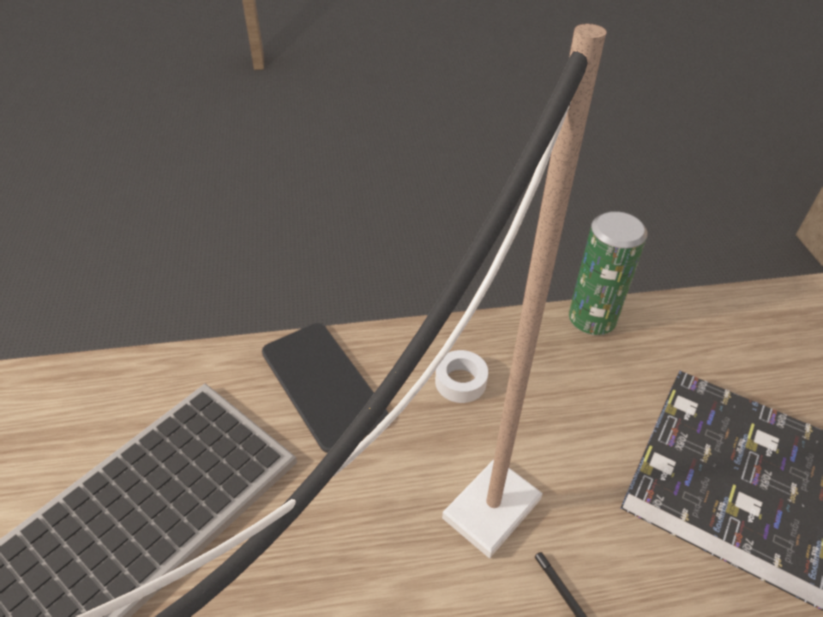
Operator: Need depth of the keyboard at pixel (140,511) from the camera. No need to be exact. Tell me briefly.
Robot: About 57 centimetres.
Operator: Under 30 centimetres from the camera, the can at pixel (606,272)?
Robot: No.
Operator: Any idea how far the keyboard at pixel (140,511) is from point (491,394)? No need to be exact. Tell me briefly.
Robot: Close to 34 centimetres.
